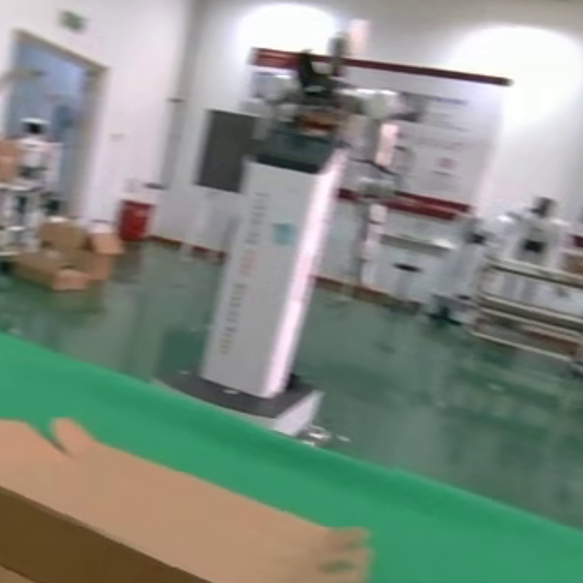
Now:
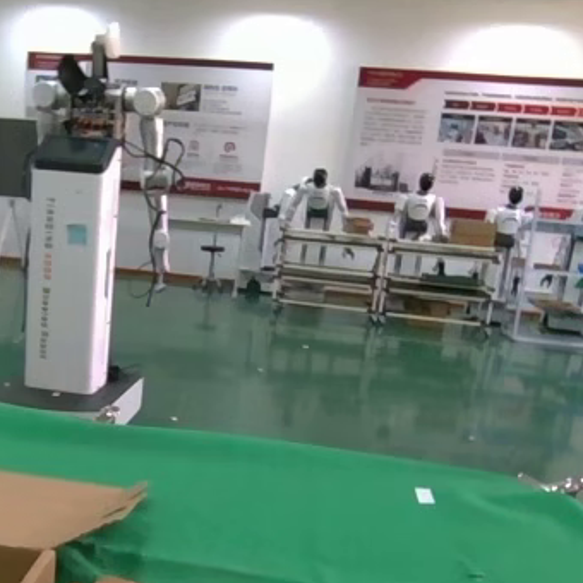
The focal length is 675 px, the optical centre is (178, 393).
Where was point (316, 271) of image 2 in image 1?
[520, 308]
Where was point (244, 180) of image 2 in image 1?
[453, 200]
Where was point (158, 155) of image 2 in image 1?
[380, 162]
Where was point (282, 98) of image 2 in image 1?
[515, 117]
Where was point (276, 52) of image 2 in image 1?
[519, 67]
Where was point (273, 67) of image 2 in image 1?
[511, 83]
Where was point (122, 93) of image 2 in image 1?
[355, 94]
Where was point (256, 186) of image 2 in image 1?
[466, 207]
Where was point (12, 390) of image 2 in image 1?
[188, 379]
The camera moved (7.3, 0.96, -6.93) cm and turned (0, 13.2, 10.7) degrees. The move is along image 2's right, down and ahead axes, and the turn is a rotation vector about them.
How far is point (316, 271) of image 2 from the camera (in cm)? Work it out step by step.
Same point in image 1: (520, 308)
Lens distortion: small
Without the rotation = (520, 308) rotated by (0, -13.2, -10.7) degrees = (324, 271)
Shift in x = 324 − 316 = 8 px, too small to triangulate
Depth ≈ 604.8 cm
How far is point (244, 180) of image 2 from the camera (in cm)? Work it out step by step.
Same point in image 1: (453, 200)
Lens distortion: small
Without the rotation = (453, 200) rotated by (0, -13.2, -10.7) degrees = (248, 180)
Shift in x = 248 − 244 = 4 px, too small to triangulate
Depth ≈ 635.5 cm
